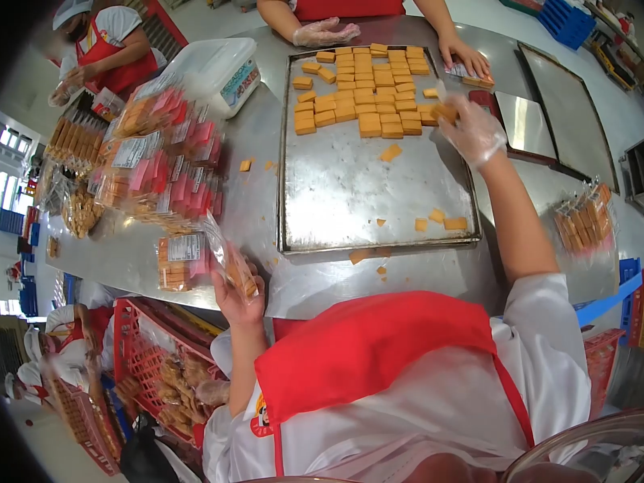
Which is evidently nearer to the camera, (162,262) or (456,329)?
(456,329)

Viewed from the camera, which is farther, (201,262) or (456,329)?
(201,262)

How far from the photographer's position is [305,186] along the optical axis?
0.398m

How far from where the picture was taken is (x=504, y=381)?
13.9 centimetres

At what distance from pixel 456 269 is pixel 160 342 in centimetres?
132.1

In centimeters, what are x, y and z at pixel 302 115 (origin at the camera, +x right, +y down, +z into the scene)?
(-3.9, -22.7, 40.5)

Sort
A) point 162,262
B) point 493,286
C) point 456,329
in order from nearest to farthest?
point 456,329 < point 493,286 < point 162,262

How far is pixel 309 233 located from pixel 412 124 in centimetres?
26.0

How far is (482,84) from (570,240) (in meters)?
0.382

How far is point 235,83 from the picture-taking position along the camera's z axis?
0.403 meters

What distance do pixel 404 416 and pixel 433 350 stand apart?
0.220 ft

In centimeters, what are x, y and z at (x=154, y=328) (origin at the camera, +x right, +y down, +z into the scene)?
(-87.5, 43.8, 99.9)

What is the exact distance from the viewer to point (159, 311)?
111.0cm

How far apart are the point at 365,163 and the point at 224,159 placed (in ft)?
0.940

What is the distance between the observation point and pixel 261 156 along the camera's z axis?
450 mm

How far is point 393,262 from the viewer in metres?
0.384

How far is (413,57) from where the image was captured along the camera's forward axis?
0.393 meters

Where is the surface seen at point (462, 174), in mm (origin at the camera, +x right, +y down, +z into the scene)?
(237, -115, 359)

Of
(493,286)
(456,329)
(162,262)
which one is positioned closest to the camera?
(456,329)

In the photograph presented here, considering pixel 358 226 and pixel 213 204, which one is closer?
pixel 358 226

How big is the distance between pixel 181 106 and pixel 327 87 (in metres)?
0.281

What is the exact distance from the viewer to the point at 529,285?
0.240m

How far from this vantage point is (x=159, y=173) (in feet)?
0.964
